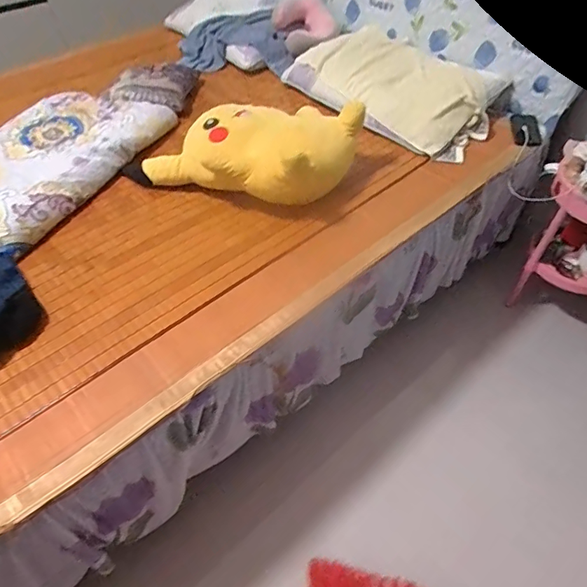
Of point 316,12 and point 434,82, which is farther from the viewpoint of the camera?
point 316,12

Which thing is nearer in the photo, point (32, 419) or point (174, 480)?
point (32, 419)

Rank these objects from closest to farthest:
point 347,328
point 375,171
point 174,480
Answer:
point 174,480, point 347,328, point 375,171

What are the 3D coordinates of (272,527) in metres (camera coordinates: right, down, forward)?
(-0.075, 0.854, 1.639)

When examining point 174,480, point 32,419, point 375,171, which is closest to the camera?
point 32,419

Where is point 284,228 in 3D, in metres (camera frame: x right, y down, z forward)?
(-0.022, -0.166, 1.154)

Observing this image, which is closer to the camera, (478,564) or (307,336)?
(307,336)

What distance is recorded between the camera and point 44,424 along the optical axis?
82.5 centimetres

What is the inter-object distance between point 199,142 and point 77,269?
0.462 m

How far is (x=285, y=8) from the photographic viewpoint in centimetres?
177.1

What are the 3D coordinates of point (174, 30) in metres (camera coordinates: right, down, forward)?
(-0.520, -1.151, 1.969)

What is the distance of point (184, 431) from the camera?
0.907 metres

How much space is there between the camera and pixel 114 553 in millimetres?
1573

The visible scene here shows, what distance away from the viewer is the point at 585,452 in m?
1.436

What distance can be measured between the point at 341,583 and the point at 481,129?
127.4 cm

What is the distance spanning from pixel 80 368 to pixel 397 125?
3.627ft

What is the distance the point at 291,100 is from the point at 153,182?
24.68 inches

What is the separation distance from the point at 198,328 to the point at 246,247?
0.257 meters

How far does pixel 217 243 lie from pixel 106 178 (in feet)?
1.461

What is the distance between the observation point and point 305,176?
108.9 centimetres

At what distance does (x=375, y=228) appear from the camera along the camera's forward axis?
113.1cm

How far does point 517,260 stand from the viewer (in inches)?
64.19

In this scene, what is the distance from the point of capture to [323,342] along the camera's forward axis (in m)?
1.106
